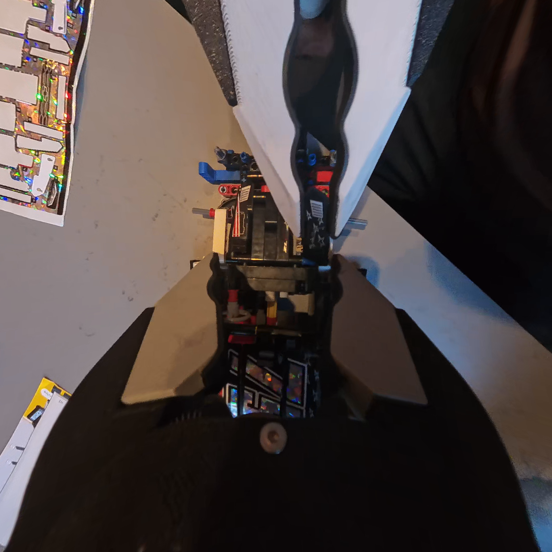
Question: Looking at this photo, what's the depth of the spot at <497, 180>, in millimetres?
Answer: 236 mm.

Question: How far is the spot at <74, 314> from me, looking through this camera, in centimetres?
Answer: 21.9 cm.

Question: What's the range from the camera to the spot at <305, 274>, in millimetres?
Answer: 145 mm.

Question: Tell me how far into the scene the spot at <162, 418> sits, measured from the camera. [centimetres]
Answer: 5.7 cm.

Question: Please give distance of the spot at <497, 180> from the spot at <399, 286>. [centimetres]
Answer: 17.0 cm.

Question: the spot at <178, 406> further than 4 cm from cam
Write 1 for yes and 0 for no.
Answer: 1

